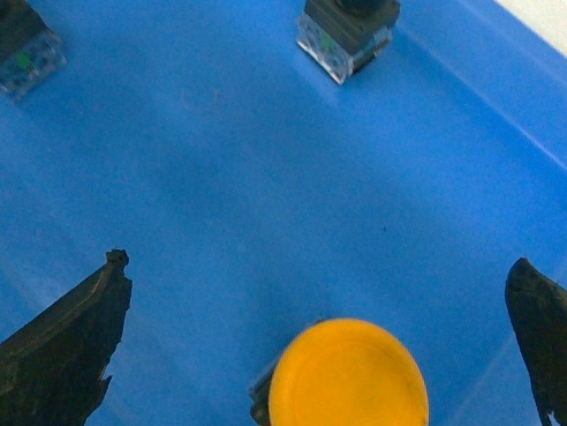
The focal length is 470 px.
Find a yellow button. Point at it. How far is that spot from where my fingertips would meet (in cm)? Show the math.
Where the fingertips would meet: pixel (316, 279), depth ≈ 10.1 cm
Yellow button: pixel (346, 382), depth ≈ 10.8 cm
Ahead = object depth - fingertip depth = 10.8 - 10.1 = 0.7 cm
Right of the fingertips ≈ 0.8 cm
Down from the fingertips ≈ 2.6 cm
Straight-line distance = √(ahead² + right² + down²) = √(0.7² + 0.8² + 2.6²) = 2.8 cm
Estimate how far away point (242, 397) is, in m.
0.17
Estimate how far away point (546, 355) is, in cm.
8.8
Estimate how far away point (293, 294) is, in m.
0.19
